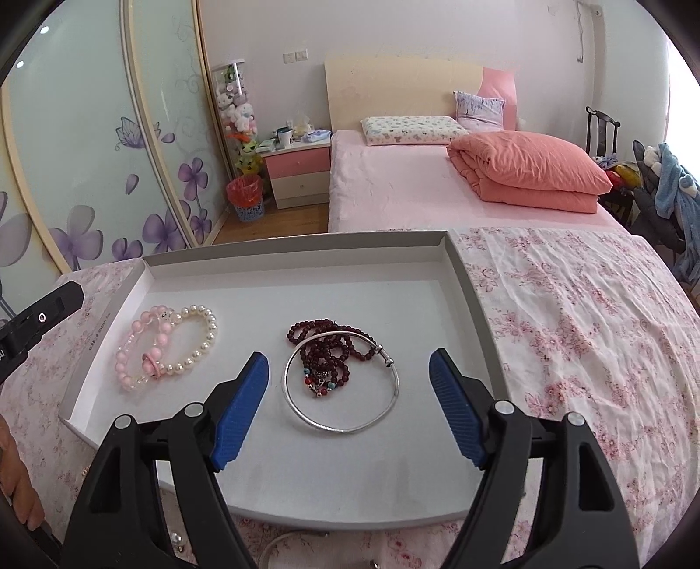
<question>How far away from the viewer does pixel (x=161, y=169) sit, in meters?</question>
<answer>1.08</answer>
<question>Where in the image do you see a gray tray, and how far from the camera (in meters)?</question>
<answer>(x=306, y=252), 0.24 m</answer>
<question>Find the dark red beads. Give the pixel, then the depth in meters.</question>
<answer>(x=326, y=350), 0.17 m</answer>
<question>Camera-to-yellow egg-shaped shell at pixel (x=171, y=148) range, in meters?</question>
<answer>not visible</answer>
